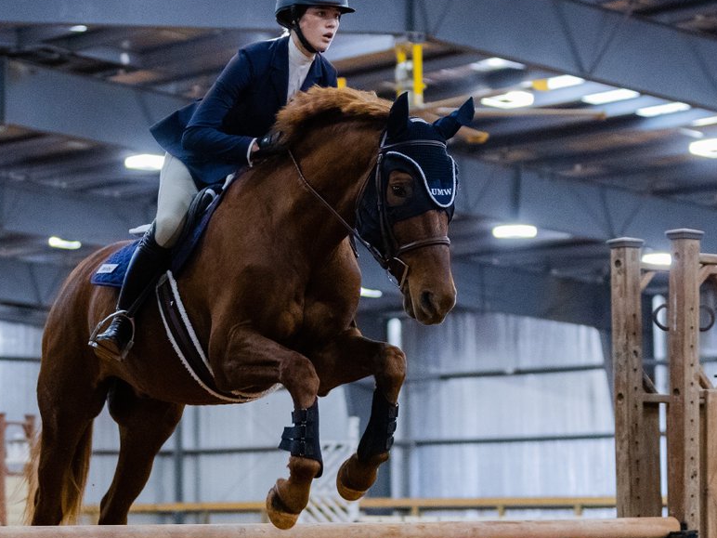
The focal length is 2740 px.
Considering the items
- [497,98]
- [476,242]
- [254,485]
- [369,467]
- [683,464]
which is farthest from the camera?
[254,485]

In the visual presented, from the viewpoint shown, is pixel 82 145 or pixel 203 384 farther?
pixel 82 145

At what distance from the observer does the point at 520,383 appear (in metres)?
47.0

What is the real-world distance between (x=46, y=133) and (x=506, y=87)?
174 inches

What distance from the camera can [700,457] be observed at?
11224 mm

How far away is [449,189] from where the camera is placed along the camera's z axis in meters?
7.33

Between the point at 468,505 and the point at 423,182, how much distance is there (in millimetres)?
35405

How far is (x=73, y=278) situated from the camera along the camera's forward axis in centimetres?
1039

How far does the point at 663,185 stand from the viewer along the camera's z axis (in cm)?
3508

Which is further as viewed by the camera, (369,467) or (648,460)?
(648,460)

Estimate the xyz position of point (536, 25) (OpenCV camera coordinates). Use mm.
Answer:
(1418, -1940, 21912)

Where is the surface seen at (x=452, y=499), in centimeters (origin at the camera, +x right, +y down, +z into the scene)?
(148, 362, 4317)

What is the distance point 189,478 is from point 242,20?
32.9 meters

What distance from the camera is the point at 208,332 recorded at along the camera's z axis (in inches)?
331

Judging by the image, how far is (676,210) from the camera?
114ft

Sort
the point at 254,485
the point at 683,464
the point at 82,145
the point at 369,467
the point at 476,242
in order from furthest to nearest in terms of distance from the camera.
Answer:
the point at 254,485 > the point at 476,242 > the point at 82,145 > the point at 683,464 > the point at 369,467

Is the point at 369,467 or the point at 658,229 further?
the point at 658,229

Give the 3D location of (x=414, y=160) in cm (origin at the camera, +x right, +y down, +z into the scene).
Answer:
(15, -29, 726)

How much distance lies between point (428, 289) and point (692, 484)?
4273 millimetres

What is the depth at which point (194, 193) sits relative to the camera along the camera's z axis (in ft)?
28.5

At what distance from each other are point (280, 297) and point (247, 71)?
3.23 ft

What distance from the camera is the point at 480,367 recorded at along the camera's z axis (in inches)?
1906

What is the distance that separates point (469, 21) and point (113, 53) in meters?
5.75
